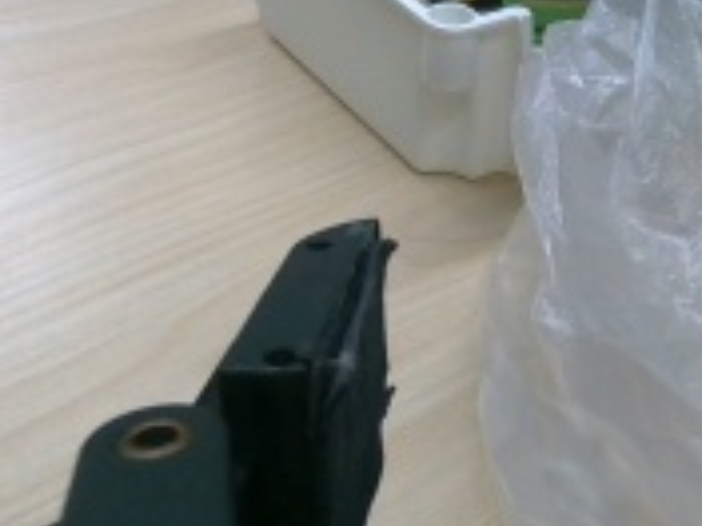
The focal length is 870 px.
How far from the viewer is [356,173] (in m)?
0.353

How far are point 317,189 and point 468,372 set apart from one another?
0.107 metres

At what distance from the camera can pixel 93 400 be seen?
276 millimetres

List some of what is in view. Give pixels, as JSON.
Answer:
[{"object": "film", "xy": [628, 145]}]

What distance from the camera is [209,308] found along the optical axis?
30.2cm

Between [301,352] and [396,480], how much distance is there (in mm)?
183

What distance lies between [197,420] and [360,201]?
27.0 centimetres

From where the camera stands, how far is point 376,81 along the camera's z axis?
0.342m

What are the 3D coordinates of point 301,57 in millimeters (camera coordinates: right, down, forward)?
(-22, -95, 405)

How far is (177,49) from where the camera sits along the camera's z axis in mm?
427

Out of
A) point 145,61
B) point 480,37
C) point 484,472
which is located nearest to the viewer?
point 484,472

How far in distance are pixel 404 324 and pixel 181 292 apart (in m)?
0.077

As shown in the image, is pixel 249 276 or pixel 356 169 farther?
pixel 356 169

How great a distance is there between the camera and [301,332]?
7.9 centimetres

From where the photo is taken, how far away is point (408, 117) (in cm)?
33.1

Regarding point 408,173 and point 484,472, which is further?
point 408,173

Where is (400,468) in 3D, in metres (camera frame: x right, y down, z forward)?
(0.015, 0.059, 0.252)

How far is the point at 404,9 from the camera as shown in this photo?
289mm
